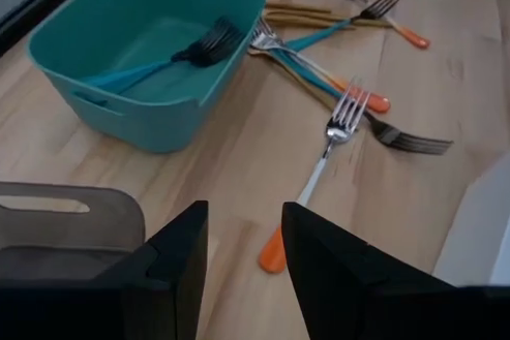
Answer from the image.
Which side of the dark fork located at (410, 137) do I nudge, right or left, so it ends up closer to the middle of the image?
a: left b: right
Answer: b: right
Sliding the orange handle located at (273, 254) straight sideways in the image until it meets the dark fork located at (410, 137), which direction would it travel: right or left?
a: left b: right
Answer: b: right
